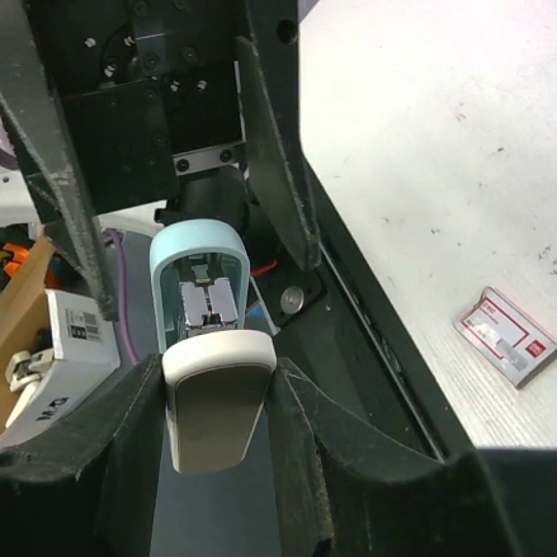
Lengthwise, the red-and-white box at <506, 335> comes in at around 6 cm.
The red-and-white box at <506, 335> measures 4 cm across.
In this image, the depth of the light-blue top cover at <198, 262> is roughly 15 cm.
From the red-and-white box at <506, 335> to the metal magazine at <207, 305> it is 30 cm.
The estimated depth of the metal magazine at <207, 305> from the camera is 14 cm.
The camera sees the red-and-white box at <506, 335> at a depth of 35 cm.
